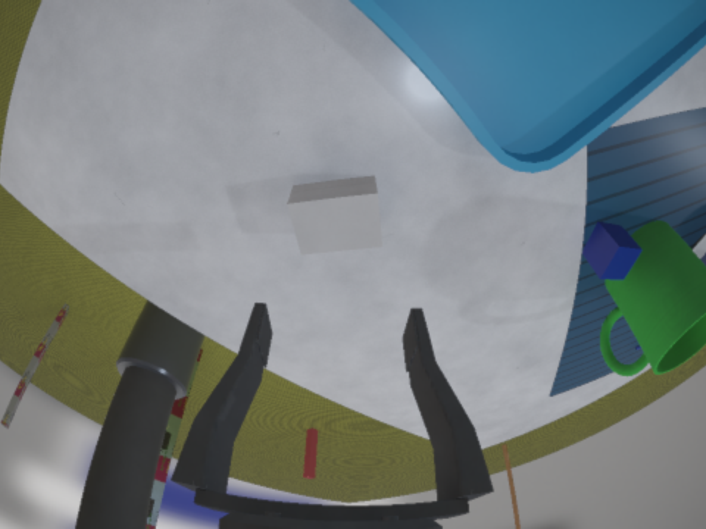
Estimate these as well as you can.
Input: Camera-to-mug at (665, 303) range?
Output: Maybe 15.4 cm.
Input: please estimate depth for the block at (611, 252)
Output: 17.6 cm or so.
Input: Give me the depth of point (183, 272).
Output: Approximately 22.0 cm.
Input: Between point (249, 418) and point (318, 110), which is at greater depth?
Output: Point (249, 418), I'd say.
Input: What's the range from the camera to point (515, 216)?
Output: The depth is 19.1 cm.
